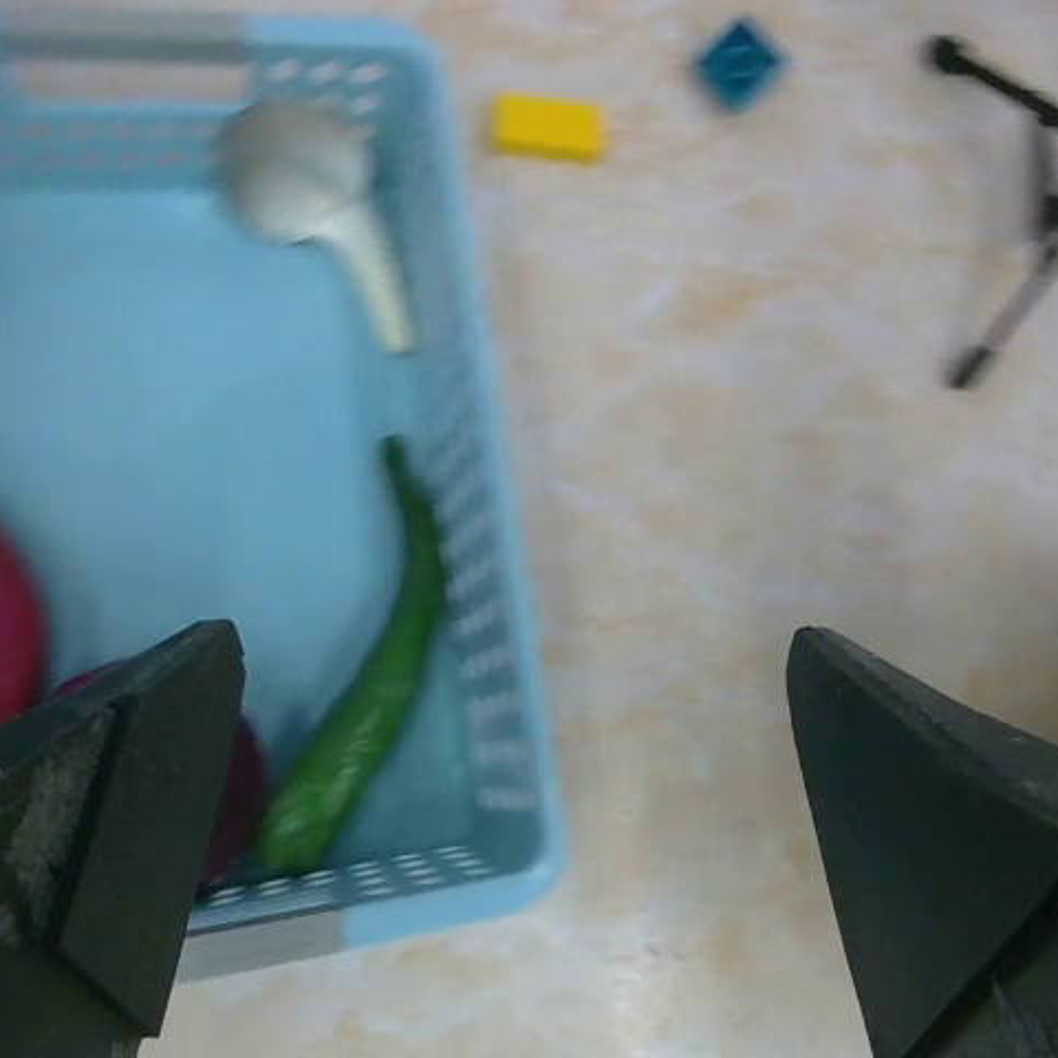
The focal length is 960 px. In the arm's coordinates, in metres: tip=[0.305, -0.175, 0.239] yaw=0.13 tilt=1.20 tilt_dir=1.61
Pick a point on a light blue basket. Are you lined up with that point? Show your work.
Light blue basket: pixel (34, 329)
Spot straight below the gripper: (369, 756)
Offset right in the image ≈ -0.132 m
Offset up in the image ≈ 0.154 m
Image right, in the arm's axes = (cos(yaw), sin(yaw)) = (cos(0.13), sin(0.13)) = (0.992, 0.130)
Image up, in the arm's axes = (-sin(yaw), cos(yaw)) = (-0.130, 0.992)
Move = offset right · image right + offset up · image up = -0.132 · (0.992, 0.130) + 0.154 · (-0.130, 0.992) = (-0.151, 0.136) m
New position = tip + move = (0.305, -0.175) + (-0.151, 0.136) = (0.154, -0.039) m
Distance to move = √((-0.151)² + 0.136²) = 0.203 m
Lined up (within 0.02 m)? 0.203 ≥ 0.02, so no
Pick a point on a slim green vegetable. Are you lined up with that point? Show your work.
Slim green vegetable: pixel (364, 721)
Spot straight below the gripper: (369, 756)
Offset right in the image ≈ -0.002 m
Offset up in the image ≈ 0.011 m
Image right, in the arm's axes = (cos(yaw), sin(yaw)) = (cos(0.13), sin(0.13)) = (0.992, 0.130)
Image up, in the arm's axes = (-sin(yaw), cos(yaw)) = (-0.130, 0.992)
Move = offset right · image right + offset up · image up = -0.002 · (0.992, 0.130) + 0.011 · (-0.130, 0.992) = (-0.003, 0.011) m
New position = tip + move = (0.305, -0.175) + (-0.003, 0.011) = (0.302, -0.164) m
Distance to move = √((-0.003)² + 0.011²) = 0.011 m
Lined up (within 0.02 m)? 0.011 < 0.02, so yes
